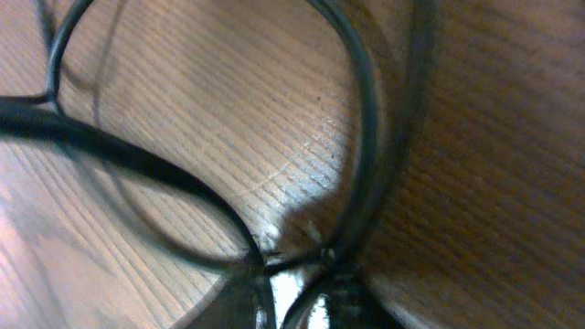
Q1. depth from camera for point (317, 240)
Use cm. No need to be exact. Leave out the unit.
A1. 10

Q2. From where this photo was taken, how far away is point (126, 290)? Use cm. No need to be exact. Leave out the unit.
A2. 15

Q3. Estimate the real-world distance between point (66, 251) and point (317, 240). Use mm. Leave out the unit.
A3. 161

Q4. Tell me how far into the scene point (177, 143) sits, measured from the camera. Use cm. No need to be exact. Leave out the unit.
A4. 13

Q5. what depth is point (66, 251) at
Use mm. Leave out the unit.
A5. 173

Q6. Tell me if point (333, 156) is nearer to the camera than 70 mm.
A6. No.

